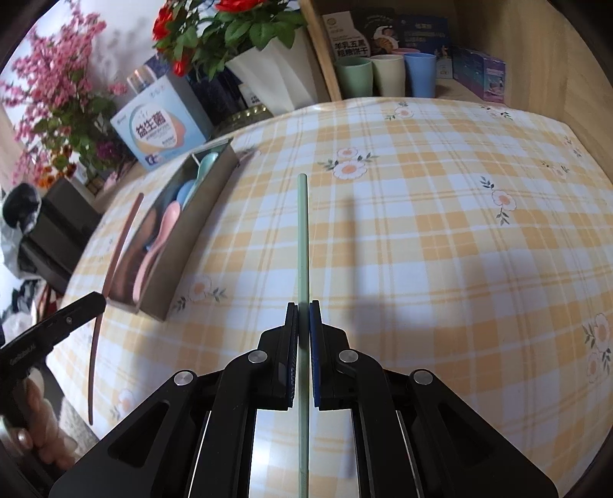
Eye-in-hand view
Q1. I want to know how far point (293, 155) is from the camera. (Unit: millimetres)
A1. About 313mm.

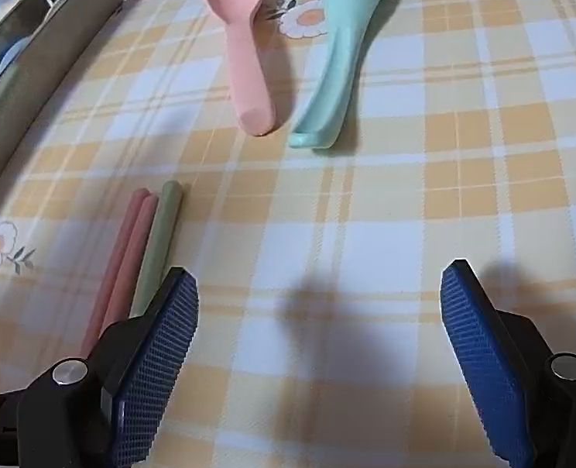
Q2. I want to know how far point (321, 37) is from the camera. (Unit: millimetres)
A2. About 227mm.

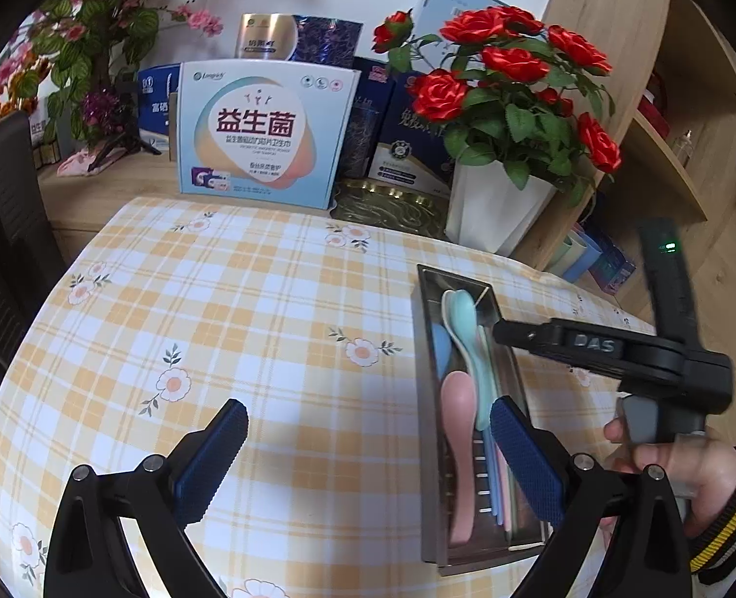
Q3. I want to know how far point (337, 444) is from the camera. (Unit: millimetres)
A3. About 206mm.

